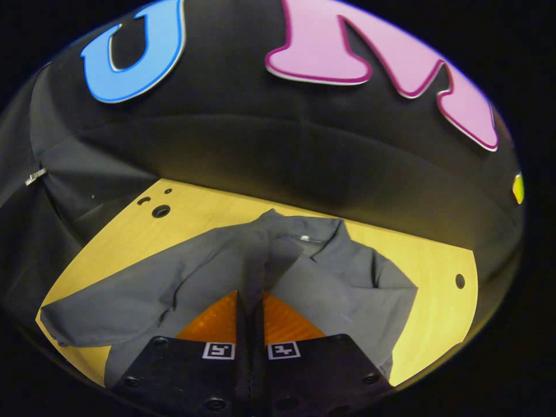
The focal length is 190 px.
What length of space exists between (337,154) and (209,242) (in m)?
0.299

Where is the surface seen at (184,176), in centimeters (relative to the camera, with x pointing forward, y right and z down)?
(45.5, -25.2, -10.3)

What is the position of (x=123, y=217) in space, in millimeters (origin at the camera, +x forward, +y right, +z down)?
(403, -444, 27)

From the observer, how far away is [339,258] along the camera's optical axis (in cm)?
34.2

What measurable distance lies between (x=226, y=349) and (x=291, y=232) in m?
0.332

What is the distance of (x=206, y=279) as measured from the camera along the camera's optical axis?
0.283m

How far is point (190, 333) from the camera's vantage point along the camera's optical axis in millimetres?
72

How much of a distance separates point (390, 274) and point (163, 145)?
570 millimetres

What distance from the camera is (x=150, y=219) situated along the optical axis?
40.5 cm

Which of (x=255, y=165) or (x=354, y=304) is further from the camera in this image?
(x=255, y=165)

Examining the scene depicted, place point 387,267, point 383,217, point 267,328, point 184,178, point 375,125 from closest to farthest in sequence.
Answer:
point 267,328 < point 375,125 < point 387,267 < point 383,217 < point 184,178

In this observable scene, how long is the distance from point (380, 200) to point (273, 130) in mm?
248

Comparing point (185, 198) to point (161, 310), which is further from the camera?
point (185, 198)

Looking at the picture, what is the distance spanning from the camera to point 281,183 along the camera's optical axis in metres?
0.373

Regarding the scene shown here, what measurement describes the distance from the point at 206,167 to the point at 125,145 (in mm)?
271

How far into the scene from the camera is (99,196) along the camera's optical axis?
47.0 centimetres

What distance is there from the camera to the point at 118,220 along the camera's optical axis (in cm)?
39.0

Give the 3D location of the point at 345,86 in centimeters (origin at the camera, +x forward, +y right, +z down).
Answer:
(16.7, 9.0, -16.5)

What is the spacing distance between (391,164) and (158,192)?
61.0 cm

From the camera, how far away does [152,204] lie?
0.451 meters

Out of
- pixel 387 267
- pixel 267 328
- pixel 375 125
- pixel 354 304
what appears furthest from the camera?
pixel 387 267

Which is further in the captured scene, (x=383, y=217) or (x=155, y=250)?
(x=383, y=217)

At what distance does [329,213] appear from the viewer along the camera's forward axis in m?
0.422
